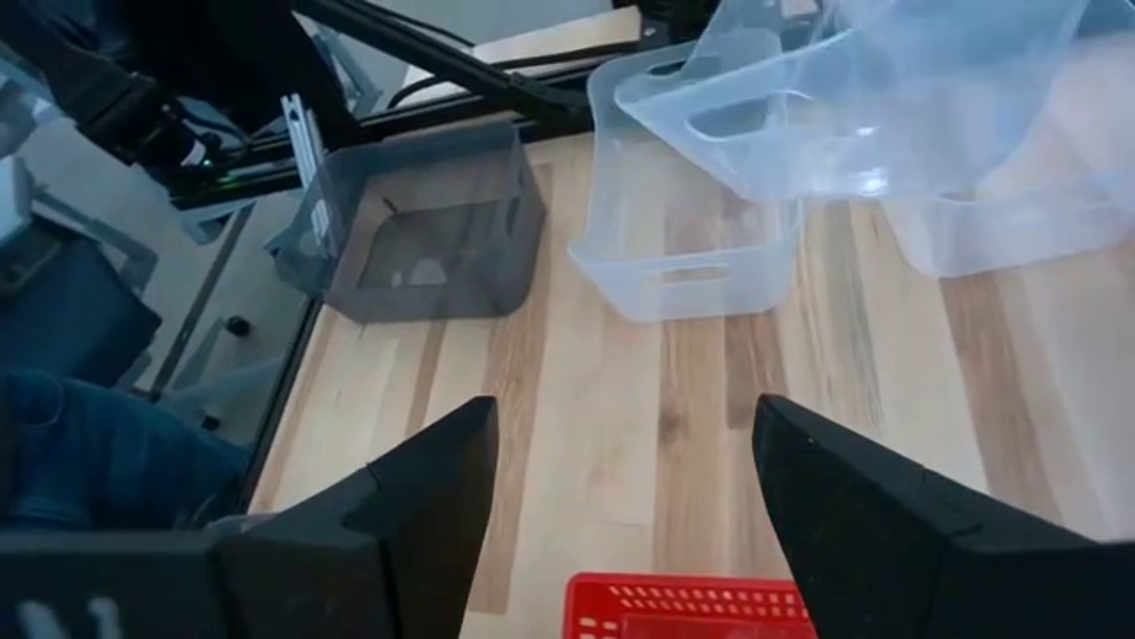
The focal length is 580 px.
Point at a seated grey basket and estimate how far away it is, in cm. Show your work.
Position in the image: (408, 245)
Opposite edges: (286, 230), (543, 217)
Size in pixels = √((543 − 286)² + (230 − 217)²) = 257 px
Physical size ≈ 23.2 cm
Depth = focal length × physical size ÷ size in pixels = 580 × 23.2 ÷ 257 = 52.4 cm
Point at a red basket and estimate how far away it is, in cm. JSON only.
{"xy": [625, 606], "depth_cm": 30.4}
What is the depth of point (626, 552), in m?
0.344
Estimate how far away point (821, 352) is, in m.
0.364
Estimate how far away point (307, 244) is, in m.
0.514
